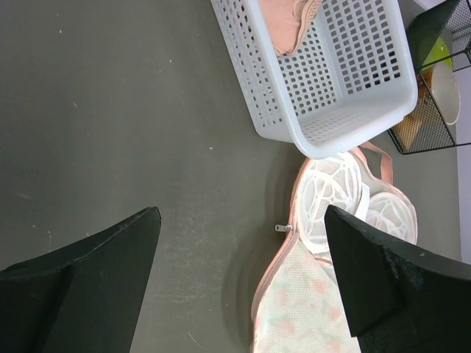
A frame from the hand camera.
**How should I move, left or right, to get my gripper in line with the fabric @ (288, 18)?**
For the fabric @ (288, 18), it's right.

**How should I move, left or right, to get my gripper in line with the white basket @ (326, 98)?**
For the white basket @ (326, 98), it's right.

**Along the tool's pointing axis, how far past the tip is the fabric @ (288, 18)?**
13 in more.

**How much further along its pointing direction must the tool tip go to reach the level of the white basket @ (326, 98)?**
Approximately 12 in.

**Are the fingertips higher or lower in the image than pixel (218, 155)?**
The fingertips are lower in the image.

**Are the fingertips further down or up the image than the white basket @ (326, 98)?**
In the image, the fingertips appear further down.

